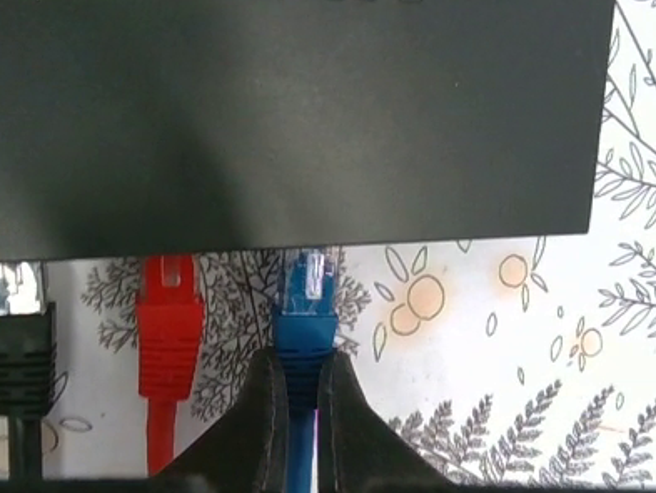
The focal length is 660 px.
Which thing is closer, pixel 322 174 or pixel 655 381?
pixel 322 174

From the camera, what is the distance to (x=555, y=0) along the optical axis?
120 mm

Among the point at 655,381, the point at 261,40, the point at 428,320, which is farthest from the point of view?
the point at 655,381

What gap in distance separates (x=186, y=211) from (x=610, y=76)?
11.0 cm

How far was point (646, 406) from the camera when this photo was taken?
188 millimetres

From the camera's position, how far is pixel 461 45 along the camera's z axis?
11.9 cm

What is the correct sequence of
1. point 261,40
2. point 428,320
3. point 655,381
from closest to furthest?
1. point 261,40
2. point 428,320
3. point 655,381

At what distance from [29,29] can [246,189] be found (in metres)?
0.042

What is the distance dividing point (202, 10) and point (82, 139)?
29 mm

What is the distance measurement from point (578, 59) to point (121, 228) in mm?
88

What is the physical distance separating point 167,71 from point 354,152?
3.5 centimetres

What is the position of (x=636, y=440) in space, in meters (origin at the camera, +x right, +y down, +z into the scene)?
(0.090, 0.057, 0.190)

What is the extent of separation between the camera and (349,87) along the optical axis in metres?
0.118

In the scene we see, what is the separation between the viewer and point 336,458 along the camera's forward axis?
84 millimetres

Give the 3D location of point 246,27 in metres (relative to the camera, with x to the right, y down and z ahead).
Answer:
(-0.014, -0.037, 0.112)

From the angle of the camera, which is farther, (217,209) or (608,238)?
(608,238)

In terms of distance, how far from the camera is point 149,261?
0.134m

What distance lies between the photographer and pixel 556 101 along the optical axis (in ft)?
0.407

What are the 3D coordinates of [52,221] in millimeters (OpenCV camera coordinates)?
(-46, -4, 109)

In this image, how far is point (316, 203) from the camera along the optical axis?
0.398 feet

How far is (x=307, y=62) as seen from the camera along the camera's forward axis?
0.115 metres

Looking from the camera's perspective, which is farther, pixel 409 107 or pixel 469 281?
pixel 469 281

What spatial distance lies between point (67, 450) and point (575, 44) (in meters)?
0.135
